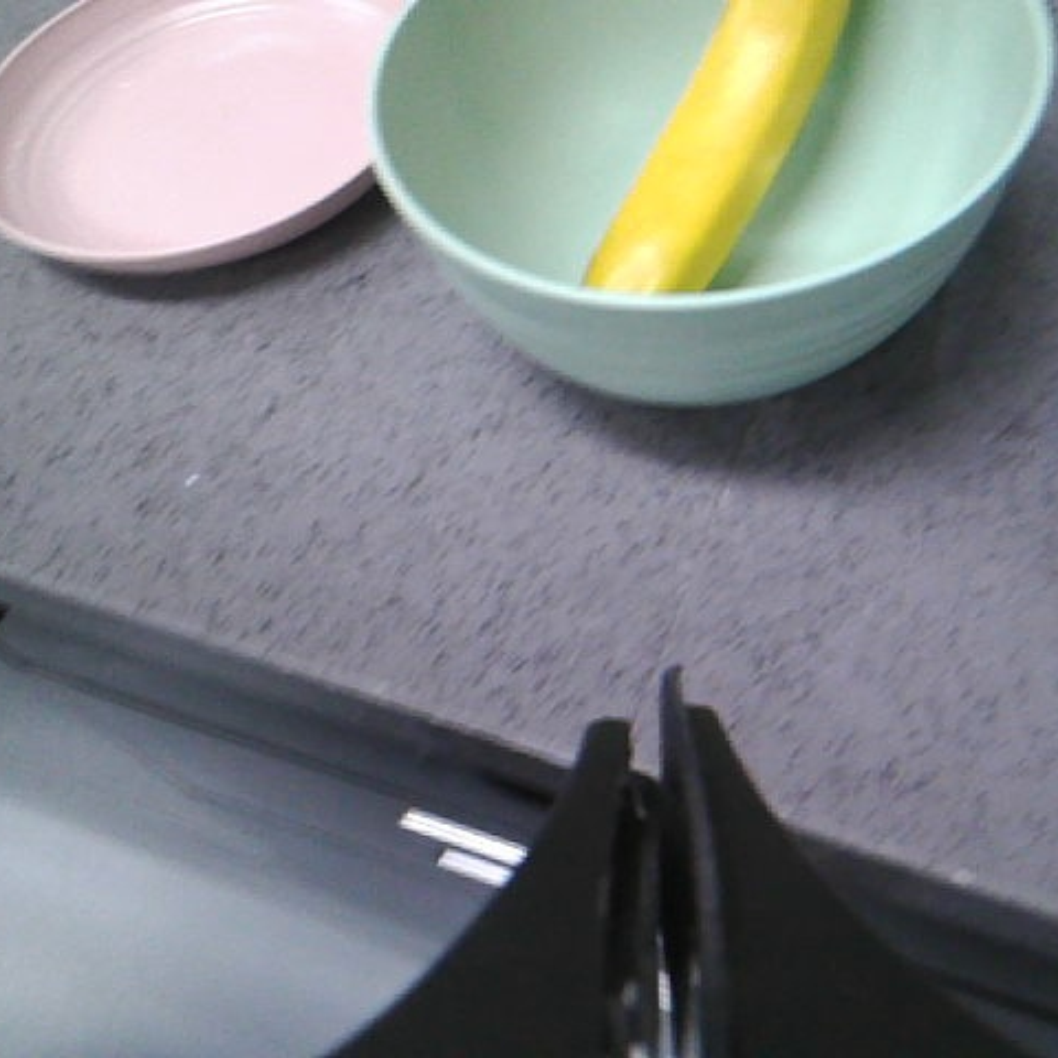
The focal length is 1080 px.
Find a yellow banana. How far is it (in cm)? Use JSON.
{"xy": [732, 131], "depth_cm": 34.4}
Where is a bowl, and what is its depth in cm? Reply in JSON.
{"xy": [521, 111], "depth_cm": 38.1}
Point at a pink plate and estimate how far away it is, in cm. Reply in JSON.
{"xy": [153, 133], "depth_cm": 46.1}
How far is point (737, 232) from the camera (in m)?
0.352
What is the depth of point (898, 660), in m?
0.310
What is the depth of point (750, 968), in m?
0.069
